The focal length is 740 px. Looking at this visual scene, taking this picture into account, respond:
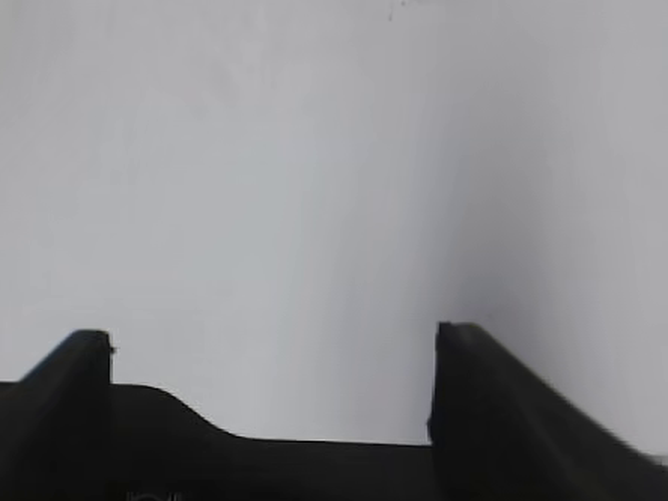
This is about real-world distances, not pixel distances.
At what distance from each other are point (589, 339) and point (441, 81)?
14.9 centimetres

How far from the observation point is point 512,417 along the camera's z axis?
91mm

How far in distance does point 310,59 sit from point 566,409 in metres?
0.34

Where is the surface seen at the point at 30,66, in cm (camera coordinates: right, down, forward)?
(-17.7, -10.7, 41.9)

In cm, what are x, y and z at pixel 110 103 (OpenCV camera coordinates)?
(-12.7, -8.4, 41.0)

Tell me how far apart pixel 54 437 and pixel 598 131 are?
0.34 meters

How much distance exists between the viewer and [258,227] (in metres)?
0.39

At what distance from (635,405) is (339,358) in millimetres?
136

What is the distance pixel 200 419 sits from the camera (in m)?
0.37

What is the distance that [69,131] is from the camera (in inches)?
16.07

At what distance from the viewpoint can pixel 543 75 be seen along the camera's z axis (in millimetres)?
391

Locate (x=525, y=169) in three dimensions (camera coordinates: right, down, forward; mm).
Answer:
(96, -41, 381)

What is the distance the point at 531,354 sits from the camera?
36.1 centimetres

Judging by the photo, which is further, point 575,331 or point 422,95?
point 422,95

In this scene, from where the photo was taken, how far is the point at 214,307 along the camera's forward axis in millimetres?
379

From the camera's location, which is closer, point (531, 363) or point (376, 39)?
point (531, 363)

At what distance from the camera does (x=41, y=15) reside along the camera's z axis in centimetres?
42.6

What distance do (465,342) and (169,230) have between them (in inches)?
11.83

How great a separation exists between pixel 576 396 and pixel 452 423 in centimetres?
26.4

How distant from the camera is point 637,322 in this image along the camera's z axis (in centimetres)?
36.1
